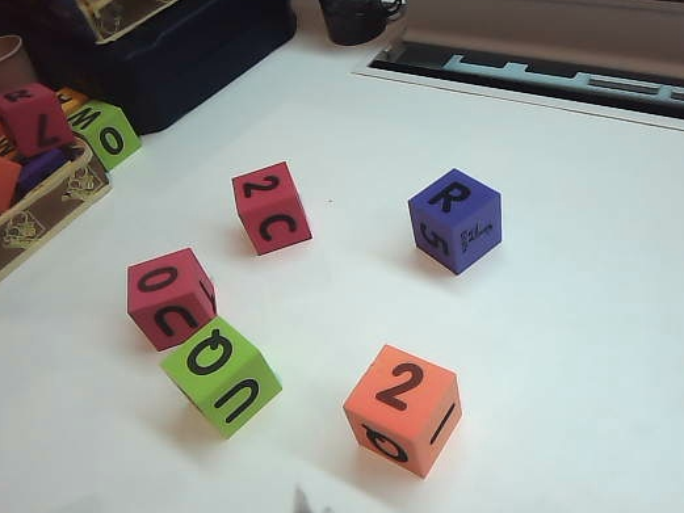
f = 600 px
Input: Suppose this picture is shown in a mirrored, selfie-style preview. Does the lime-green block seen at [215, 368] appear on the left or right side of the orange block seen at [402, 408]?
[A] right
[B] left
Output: [A] right
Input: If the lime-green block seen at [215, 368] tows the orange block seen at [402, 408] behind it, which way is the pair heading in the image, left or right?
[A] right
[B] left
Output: [B] left
